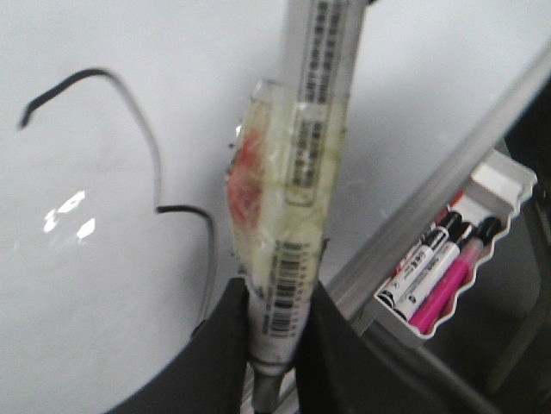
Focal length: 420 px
### In this picture, how far from the camera is point <173, 278>? Give it in metres.
0.145 m

### i need the depth for point <424, 166>
Give it in metres.
0.247 m

### Can you tell how far point <355, 105> is from the camera? Give it in metres.
0.216 m

### Distance from camera to point <148, 84>: does it exceed 0.2 m? Return a boolean.
false

### camera to point <187, 53> distance pls
Give it in metres.
0.157 m

### Is the gap between the camera and point <410, 74> smaller than 0.35 m? Return a boolean.
true

### Find the depth of point <348, 213>. Give it in metres.
0.204 m

### how far away is point <148, 84> from point <187, 53>
Give it in metres.
0.021 m

